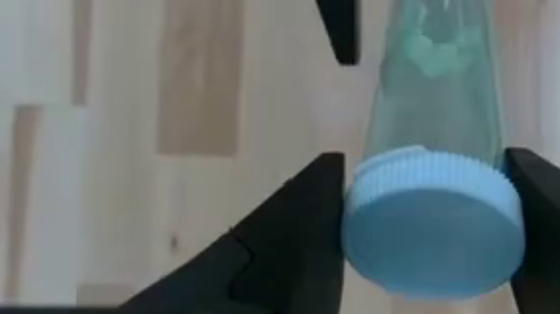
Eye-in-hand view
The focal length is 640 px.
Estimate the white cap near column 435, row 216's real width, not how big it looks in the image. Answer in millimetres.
about 24mm
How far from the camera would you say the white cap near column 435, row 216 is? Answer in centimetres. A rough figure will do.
about 8cm
